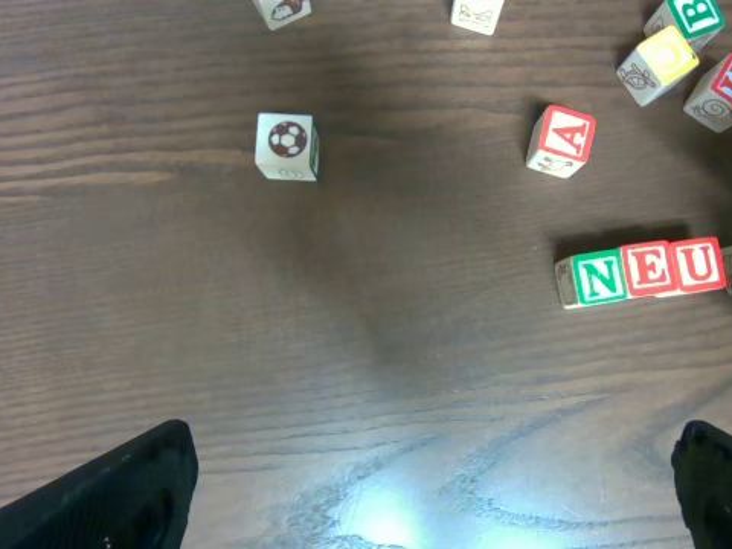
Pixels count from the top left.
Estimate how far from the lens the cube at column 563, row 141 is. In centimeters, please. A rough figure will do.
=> Along the camera's viewing axis, the cube at column 563, row 141 is 29 cm out.
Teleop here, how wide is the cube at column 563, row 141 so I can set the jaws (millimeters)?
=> To grasp the cube at column 563, row 141, the gripper must open about 34 mm.
